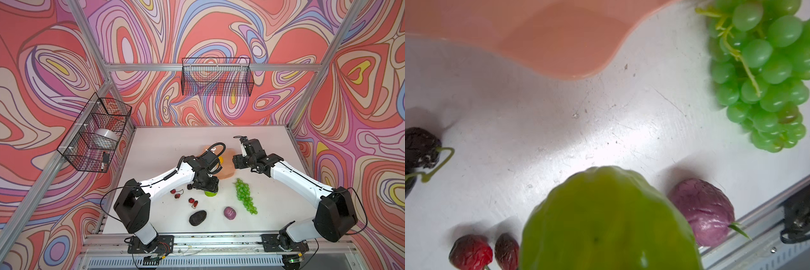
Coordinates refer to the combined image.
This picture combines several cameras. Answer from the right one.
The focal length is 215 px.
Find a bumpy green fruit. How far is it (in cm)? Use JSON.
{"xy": [610, 253], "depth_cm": 6.0}
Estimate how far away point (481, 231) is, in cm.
18.2
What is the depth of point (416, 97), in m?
0.141
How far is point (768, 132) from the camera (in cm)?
19.4
